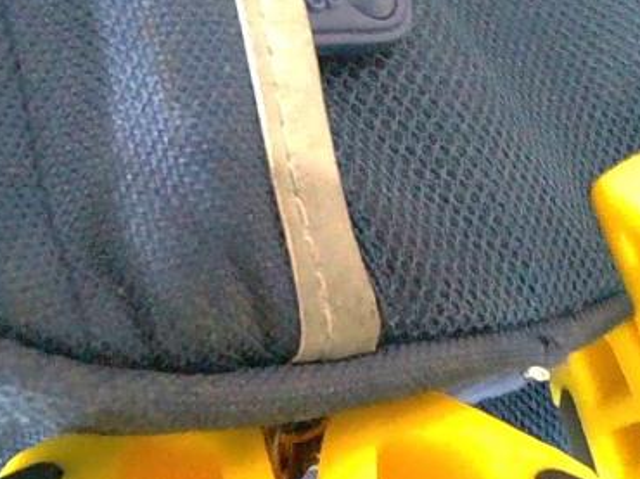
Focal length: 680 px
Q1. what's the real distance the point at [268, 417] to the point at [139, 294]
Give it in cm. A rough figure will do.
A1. About 2 cm apart.

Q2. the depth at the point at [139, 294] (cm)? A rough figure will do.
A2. It's about 7 cm away.

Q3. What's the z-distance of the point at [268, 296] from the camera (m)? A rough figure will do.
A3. I'd estimate 0.07 m.

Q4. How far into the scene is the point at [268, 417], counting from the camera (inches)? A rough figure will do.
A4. 3 in or so.

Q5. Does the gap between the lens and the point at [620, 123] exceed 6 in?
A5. No

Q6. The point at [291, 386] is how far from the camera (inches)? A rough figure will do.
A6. That's 3 in.

